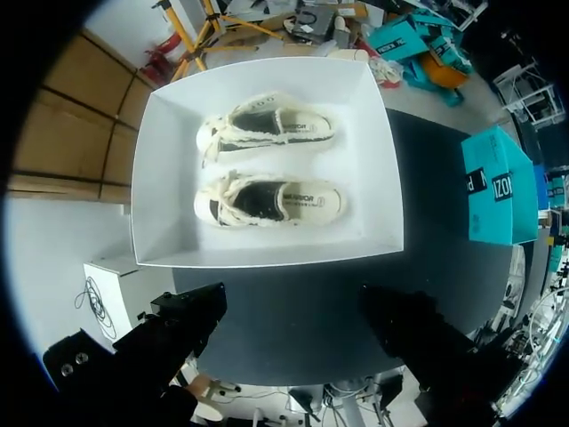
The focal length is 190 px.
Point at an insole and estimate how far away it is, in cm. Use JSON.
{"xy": [311, 202], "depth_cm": 31.8}
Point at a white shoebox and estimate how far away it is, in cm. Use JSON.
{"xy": [171, 237], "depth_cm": 30.8}
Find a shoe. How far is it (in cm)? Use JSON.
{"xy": [237, 200], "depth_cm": 27.7}
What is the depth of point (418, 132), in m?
0.34
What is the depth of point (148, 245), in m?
0.24
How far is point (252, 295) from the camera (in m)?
0.35
